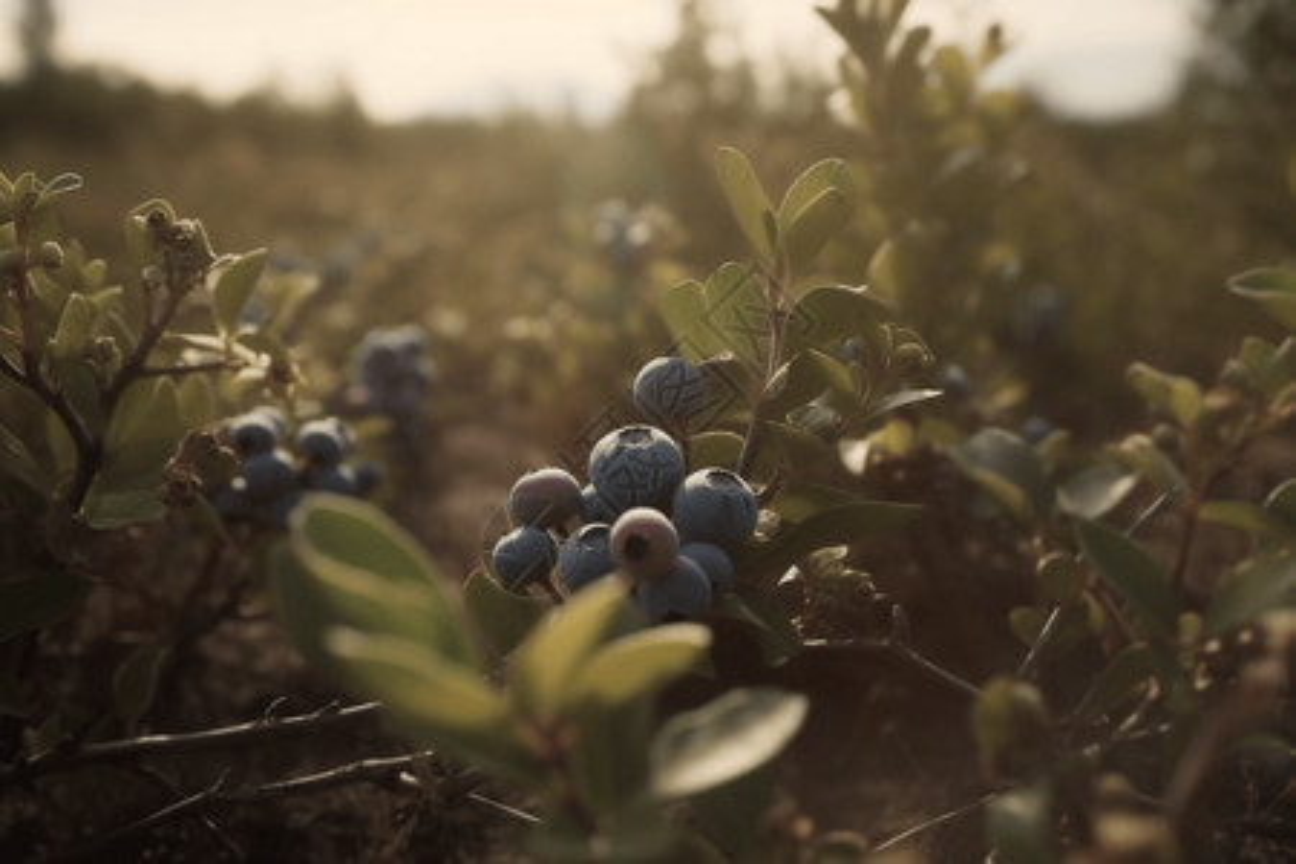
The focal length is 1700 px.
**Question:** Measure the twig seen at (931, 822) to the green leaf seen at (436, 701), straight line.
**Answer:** ~97 mm.

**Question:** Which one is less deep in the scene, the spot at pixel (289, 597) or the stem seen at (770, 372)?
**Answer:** The spot at pixel (289, 597).

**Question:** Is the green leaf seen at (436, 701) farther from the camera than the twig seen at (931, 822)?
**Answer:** No.

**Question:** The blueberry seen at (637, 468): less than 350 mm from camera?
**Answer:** Yes.

